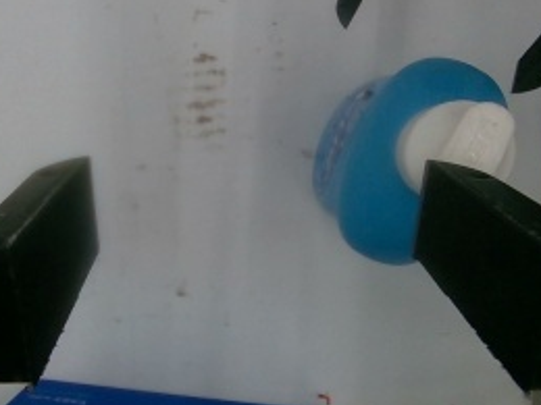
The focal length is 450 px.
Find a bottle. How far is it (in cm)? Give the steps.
Position in the image: (367, 171)
Endpoints: (339, 221), (482, 72)
Size in pixels = √((482 − 339)² + (221 − 72)²) = 207 px
Physical size ≈ 7.6 cm
Depth = focal length × physical size ÷ size in pixels = 450 × 7.6 ÷ 207 = 16.5 cm
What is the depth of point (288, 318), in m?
0.344
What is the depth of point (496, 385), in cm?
32.7
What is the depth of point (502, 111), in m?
0.132
